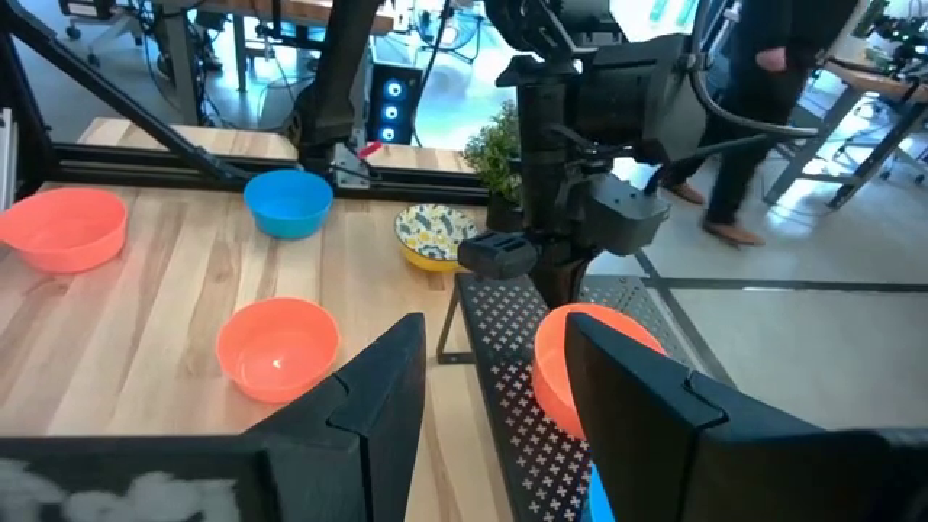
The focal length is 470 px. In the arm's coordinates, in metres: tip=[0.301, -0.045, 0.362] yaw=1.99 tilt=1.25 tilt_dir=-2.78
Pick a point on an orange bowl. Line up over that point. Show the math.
Orange bowl: pixel (548, 363)
Where the gripper would land: below the image
Error right in the image ~ 0.091 m
Error up in the image ~ 0.157 m
Image right, in the arm's axes = (cos(yaw), sin(yaw)) = (cos(1.99), sin(1.99)) = (-0.407, 0.913)
Image up, in the arm's axes = (-sin(yaw), cos(yaw)) = (-0.913, -0.407)
Move = error right * image right + error up * image up = 0.091 * (-0.407, 0.913) + 0.157 * (-0.913, -0.407) = (-0.180, 0.019) m
New position = tip + move = (0.301, -0.045) + (-0.180, 0.019) = (0.121, -0.026) m
Length of the move = sqrt((-0.180)**2 + 0.019**2) = 0.181 m
Lined up already (within 0.02 m)? 0.181 >= 0.02, so no
